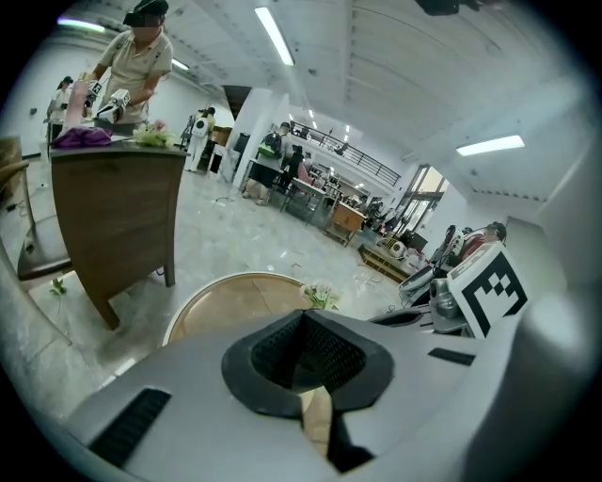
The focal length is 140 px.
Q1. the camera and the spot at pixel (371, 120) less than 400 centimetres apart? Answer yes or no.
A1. Yes

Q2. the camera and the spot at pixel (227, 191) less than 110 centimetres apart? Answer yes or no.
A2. No

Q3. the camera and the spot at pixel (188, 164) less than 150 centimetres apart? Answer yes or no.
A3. No

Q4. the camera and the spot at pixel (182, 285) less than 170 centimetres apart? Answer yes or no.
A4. Yes

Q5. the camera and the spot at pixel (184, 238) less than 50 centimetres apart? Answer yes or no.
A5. No

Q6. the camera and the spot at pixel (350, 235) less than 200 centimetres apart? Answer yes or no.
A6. No

